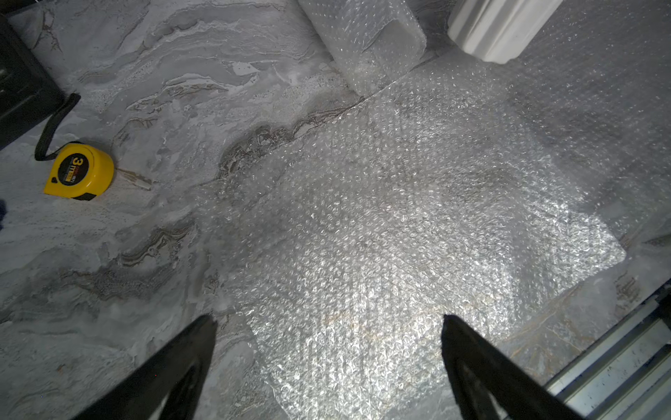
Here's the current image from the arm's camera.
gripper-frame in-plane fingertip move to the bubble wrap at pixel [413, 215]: Right 100mm, down 55mm.
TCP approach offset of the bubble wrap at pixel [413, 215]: 183mm.
